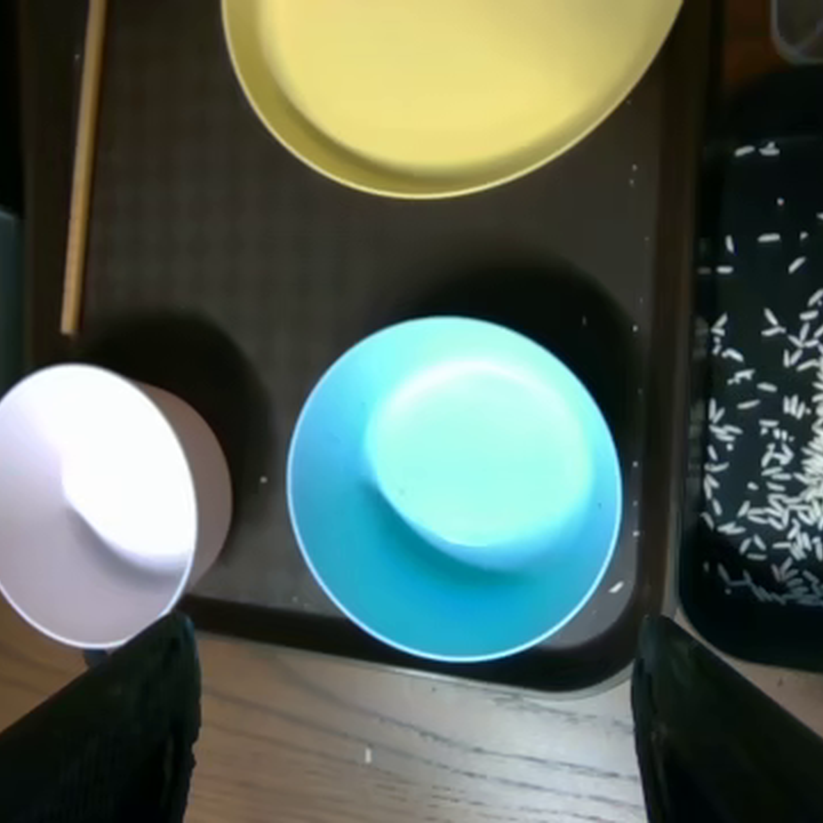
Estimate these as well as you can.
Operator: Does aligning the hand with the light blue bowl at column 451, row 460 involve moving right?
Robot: Yes.
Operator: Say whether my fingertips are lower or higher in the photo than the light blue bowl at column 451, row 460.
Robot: Lower.
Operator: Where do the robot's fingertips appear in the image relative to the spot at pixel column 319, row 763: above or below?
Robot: Above.
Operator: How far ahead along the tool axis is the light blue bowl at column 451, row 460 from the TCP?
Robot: 19.1cm.
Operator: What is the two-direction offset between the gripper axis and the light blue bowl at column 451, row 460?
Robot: Right by 1.7cm, down by 7.2cm.
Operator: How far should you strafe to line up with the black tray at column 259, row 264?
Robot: Left by 6.7cm.
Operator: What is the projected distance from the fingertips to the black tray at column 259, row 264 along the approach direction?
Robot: 25.2cm.
